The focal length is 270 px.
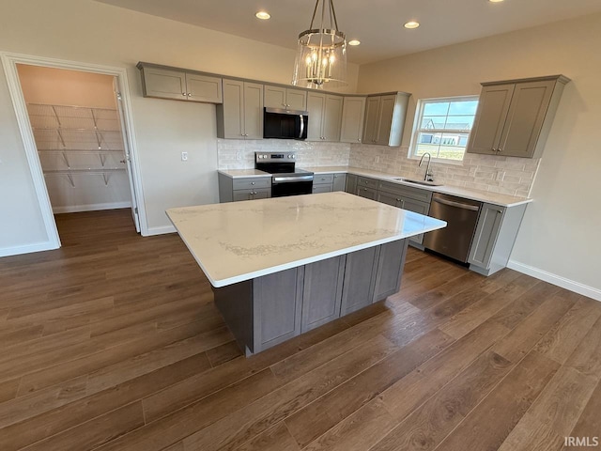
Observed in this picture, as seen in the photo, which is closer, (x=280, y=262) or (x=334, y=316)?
(x=280, y=262)

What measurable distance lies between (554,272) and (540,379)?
1916mm

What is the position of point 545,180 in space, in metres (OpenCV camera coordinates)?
(2.81, -0.51, 3.15)

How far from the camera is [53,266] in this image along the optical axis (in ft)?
10.0

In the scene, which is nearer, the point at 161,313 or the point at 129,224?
the point at 161,313

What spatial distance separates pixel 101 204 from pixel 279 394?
528 cm

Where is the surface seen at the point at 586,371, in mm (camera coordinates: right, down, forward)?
(2073, 1058, 1988)

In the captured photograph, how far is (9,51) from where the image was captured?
2.81 meters

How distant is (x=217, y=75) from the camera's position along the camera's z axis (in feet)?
12.0

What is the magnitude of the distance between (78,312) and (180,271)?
0.96 metres

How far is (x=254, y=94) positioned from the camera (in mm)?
3973

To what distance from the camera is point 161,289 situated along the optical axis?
2717 millimetres

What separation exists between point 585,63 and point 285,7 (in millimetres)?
3108

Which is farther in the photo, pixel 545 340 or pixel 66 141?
pixel 66 141

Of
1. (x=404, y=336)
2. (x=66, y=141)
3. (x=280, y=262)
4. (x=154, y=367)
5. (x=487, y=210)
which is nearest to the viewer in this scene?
(x=280, y=262)

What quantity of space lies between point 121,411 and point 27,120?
132 inches

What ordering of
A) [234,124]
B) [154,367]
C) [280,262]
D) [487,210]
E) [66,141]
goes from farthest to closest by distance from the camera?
[66,141] → [234,124] → [487,210] → [154,367] → [280,262]

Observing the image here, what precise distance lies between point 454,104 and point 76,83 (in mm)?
6070

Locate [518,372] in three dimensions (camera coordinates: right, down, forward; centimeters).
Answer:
(156, 105, 196)

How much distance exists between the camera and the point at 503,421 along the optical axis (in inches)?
63.4

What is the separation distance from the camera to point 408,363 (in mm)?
1985

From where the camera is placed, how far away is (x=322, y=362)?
1.96 meters

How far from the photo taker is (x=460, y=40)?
359 cm
